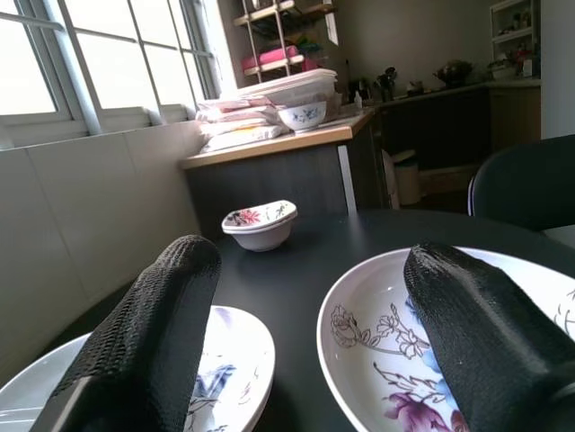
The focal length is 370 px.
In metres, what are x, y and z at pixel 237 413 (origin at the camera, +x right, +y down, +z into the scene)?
(-0.037, 0.143, 0.264)

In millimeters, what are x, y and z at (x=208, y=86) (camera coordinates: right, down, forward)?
(-262, -420, 1194)

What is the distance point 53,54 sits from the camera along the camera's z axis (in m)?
0.692

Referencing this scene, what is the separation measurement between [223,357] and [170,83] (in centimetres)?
88.1

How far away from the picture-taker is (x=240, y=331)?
13.28 inches

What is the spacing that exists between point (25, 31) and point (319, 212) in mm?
652

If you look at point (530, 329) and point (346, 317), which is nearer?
point (530, 329)

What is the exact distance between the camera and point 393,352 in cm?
23.6

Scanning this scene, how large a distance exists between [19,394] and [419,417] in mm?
301

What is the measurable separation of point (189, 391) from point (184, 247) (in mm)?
32

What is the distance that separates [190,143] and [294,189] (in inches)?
11.64

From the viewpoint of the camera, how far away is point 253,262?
0.604 m

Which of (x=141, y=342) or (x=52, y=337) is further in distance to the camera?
(x=52, y=337)

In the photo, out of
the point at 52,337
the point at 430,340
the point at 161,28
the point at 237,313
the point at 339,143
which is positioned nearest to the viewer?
the point at 430,340

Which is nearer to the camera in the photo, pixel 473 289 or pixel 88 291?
pixel 473 289

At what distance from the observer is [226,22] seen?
1.172 meters

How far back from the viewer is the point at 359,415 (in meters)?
0.161

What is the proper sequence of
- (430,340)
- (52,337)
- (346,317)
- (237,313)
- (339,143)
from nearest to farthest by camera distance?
(430,340) → (346,317) → (237,313) → (52,337) → (339,143)

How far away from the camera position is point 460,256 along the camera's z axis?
8.6cm

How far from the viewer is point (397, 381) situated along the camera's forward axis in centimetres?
21.7

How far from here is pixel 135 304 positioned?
6.8 cm

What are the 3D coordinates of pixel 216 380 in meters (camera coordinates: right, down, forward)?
(-0.062, 0.142, 0.315)
